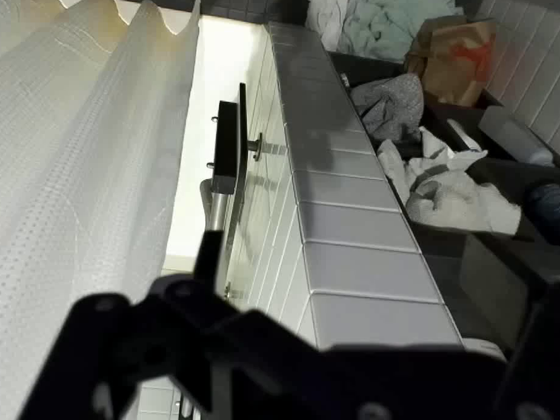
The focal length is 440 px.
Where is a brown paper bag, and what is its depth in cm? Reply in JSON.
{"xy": [450, 52], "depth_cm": 104.9}
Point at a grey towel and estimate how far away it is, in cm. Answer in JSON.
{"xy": [388, 99], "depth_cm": 93.9}
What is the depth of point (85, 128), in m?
0.619
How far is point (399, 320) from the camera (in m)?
0.421
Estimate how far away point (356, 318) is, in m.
0.414
